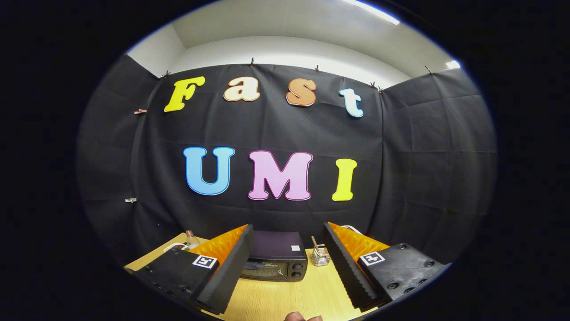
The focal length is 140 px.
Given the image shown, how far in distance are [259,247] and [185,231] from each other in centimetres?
67.9

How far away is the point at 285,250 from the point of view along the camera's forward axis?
483mm

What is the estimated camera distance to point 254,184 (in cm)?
80.6

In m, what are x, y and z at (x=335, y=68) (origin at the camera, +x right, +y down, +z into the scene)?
(0.442, -1.023, 1.007)

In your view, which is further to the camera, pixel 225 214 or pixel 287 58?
pixel 287 58

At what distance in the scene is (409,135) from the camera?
75.3 cm

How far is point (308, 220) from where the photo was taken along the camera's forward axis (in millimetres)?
830

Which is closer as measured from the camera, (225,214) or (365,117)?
(225,214)

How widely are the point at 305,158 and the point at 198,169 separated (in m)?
0.674

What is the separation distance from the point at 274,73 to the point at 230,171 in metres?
0.892

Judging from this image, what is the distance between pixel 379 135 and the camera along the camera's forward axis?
0.957m

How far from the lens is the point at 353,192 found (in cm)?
88.3

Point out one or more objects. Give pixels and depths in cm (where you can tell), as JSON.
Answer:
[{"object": "wooden table", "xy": [289, 297]}, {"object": "black toaster oven", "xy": [277, 257], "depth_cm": 42.1}, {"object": "clear bottle", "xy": [192, 240]}, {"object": "small wire basket", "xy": [320, 257]}]

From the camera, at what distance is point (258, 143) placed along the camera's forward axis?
83.5cm

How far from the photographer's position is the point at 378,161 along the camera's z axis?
93.1cm

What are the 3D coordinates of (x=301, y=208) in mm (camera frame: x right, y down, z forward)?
(73, 318, 830)

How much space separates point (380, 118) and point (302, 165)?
2.712ft
